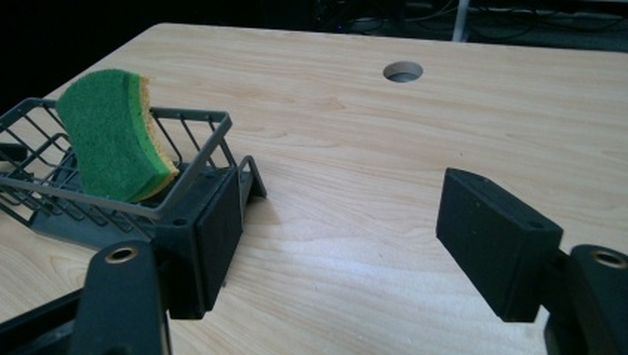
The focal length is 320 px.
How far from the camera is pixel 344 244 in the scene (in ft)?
0.870

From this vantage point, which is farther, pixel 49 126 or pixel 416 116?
pixel 49 126

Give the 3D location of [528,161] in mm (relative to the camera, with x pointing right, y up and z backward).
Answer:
(196, 14, -292)

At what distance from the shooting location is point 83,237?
0.294 meters

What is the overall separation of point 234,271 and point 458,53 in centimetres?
38.6

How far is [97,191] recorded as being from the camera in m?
0.243

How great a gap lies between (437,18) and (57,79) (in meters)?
1.805

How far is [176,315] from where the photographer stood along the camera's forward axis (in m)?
0.071

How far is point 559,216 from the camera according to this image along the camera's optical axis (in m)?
0.253

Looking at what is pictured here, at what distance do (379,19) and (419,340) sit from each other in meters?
1.934

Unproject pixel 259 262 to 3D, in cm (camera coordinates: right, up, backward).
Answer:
(-4.4, -7.1, -26.7)

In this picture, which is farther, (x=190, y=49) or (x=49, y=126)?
(x=190, y=49)

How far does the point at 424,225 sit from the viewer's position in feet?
0.872

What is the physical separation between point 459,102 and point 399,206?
6.31 inches

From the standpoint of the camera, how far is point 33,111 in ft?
1.643

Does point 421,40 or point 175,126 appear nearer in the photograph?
point 175,126

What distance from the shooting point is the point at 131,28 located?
87.2 centimetres
